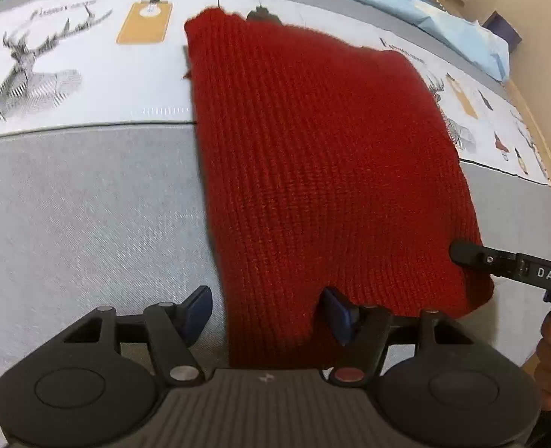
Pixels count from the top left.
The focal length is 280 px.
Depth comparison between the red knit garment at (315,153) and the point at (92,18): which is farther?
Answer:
The point at (92,18).
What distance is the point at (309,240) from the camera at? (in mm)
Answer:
~155mm.
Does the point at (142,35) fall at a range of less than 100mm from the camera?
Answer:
No.
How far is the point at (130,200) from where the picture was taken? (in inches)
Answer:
~7.7in.
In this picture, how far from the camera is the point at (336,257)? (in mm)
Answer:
~159mm.
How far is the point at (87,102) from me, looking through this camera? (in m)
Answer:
~0.207m.
